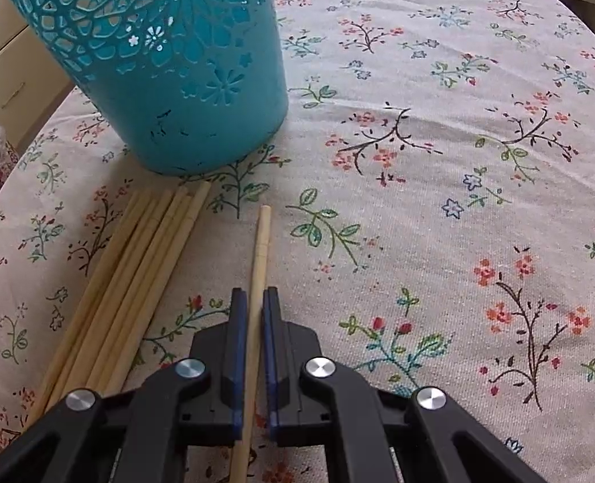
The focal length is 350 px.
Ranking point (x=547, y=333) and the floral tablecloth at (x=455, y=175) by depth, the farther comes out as the floral tablecloth at (x=455, y=175).
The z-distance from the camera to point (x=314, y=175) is 161 mm.
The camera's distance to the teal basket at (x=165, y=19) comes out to 102 mm.
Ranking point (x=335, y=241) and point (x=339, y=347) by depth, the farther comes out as point (x=335, y=241).
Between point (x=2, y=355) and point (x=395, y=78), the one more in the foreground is point (x=2, y=355).
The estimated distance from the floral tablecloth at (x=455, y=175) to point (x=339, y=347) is 92 mm.
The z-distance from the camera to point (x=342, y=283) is 131 mm.
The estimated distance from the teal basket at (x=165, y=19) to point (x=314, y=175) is 94 mm.
